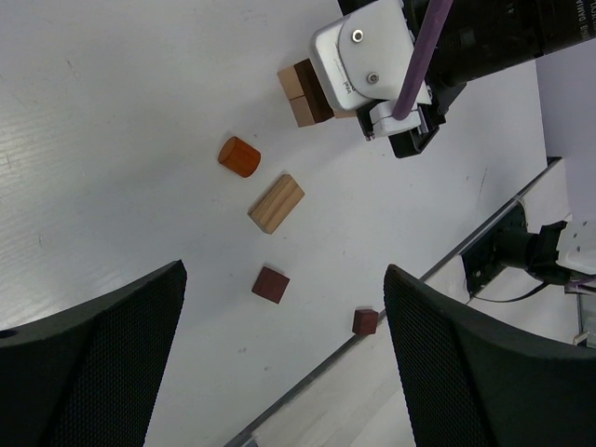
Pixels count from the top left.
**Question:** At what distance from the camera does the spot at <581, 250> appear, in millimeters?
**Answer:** about 473 mm

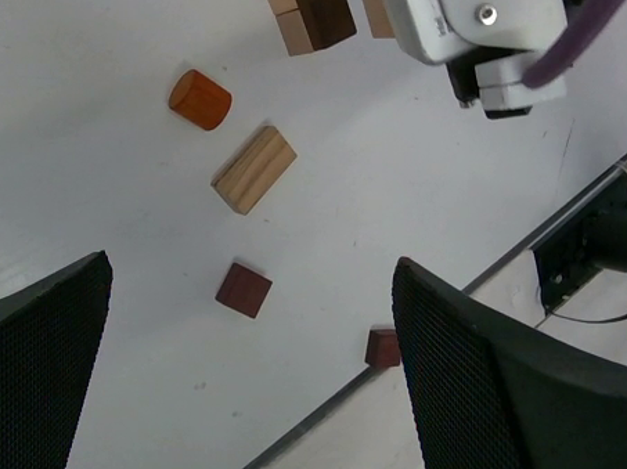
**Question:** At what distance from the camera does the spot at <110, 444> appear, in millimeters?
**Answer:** about 356 mm

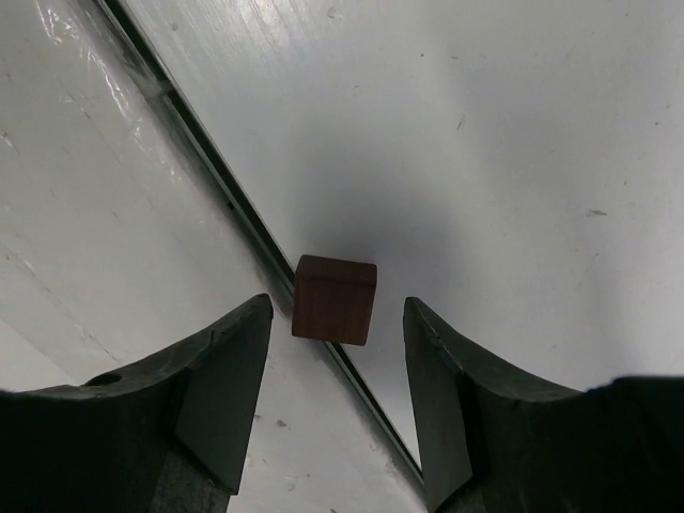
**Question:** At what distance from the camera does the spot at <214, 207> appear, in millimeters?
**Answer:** about 149 mm

